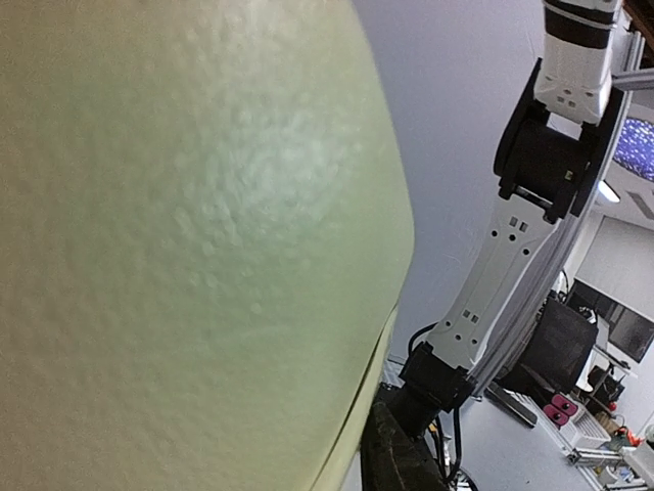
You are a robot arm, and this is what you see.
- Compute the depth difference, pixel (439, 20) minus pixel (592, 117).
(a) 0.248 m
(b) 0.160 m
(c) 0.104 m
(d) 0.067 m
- (a)
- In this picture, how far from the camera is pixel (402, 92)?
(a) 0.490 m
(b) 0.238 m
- (a)
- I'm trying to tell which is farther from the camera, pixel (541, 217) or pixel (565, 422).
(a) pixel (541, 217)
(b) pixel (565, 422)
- (b)
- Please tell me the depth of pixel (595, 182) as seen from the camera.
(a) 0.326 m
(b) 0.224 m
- (b)
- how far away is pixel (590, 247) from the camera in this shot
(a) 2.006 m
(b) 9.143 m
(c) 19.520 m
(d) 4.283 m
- (d)
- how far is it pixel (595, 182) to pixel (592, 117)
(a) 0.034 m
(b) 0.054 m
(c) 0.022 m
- (b)
